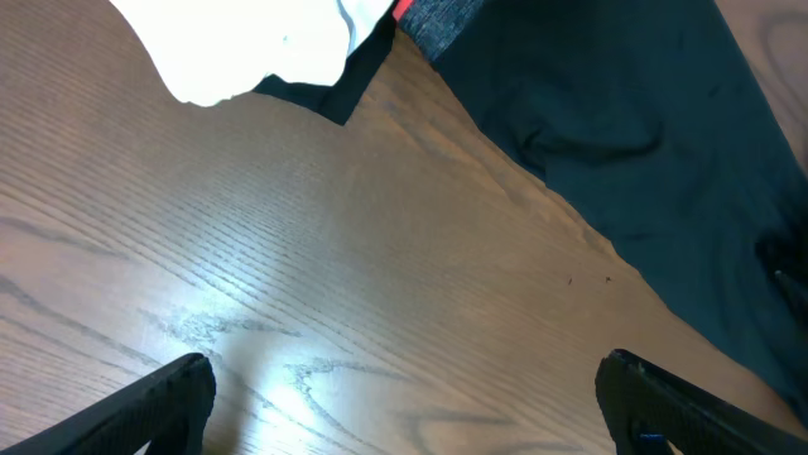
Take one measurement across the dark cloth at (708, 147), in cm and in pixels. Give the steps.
Real size: about 18.6 cm
Endpoints: (614, 247), (760, 93)
Size in pixels = sqrt((760 - 614)^2 + (247 - 93)^2) = 212 px
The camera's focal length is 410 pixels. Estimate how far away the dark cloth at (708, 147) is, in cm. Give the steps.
Depth = focal length * real size / size in pixels = 410 * 18.6 / 212 = 36.0 cm
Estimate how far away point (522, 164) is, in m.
0.345
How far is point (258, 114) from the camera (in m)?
0.308
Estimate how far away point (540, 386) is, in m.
0.391
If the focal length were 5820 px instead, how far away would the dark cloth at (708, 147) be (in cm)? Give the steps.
Depth = focal length * real size / size in pixels = 5820 * 18.6 / 212 = 510.6 cm
